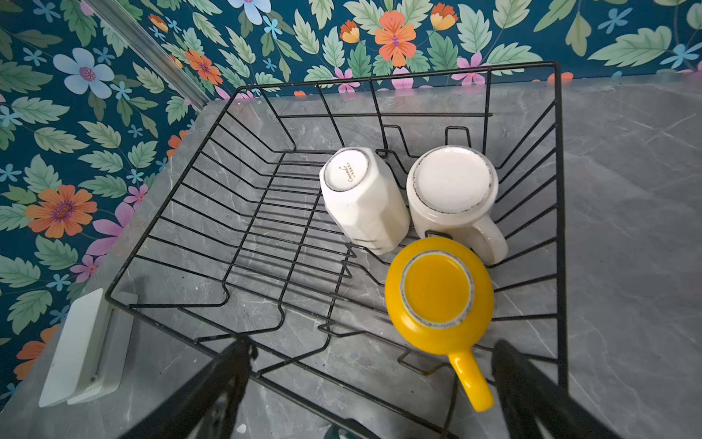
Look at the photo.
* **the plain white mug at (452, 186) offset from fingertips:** right: 79 mm, up: 6 mm and forward: 148 mm
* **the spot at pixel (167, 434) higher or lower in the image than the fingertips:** lower
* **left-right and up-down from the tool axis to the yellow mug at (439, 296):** right: 52 mm and down: 40 mm
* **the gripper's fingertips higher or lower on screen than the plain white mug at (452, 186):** lower
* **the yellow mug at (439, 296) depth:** 173 mm
